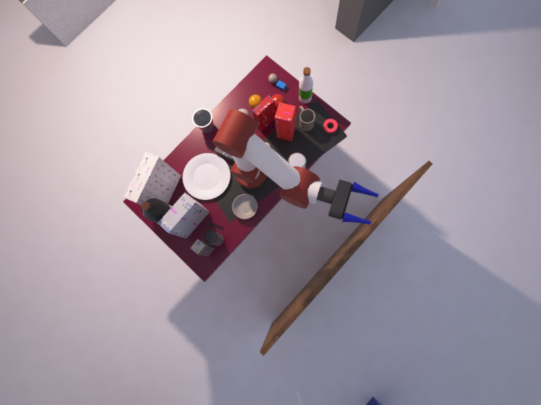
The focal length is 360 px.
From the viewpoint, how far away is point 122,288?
2.189 m

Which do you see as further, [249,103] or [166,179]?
[249,103]

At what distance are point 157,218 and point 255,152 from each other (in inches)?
19.34

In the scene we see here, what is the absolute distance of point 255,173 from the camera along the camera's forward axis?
1469 mm

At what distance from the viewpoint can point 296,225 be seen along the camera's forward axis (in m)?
2.193

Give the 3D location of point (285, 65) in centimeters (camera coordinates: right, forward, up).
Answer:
(9.6, 239.6, 90.5)

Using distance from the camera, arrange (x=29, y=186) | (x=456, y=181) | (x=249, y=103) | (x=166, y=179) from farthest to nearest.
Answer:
(x=29, y=186) > (x=456, y=181) > (x=249, y=103) > (x=166, y=179)

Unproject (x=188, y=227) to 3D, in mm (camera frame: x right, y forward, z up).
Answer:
(-342, 1509, -103)

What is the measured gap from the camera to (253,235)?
7.216 feet

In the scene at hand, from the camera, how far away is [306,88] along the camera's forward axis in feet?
5.047

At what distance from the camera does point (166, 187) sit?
1548mm

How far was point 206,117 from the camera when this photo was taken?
1.661m

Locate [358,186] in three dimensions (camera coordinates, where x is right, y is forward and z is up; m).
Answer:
(0.303, 1.255, 0.055)

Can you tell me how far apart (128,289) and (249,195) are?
1124 millimetres

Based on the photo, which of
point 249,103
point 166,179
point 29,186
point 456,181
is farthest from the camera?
point 29,186

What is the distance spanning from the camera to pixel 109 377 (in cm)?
209.8

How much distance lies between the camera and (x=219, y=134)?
1.109 meters

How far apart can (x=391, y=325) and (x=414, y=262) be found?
37.9cm

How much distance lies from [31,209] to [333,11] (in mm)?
2374

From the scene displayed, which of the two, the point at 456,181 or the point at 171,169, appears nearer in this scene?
the point at 171,169

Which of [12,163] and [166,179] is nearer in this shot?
[166,179]

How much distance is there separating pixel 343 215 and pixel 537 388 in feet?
5.535

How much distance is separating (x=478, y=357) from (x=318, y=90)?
1823 mm
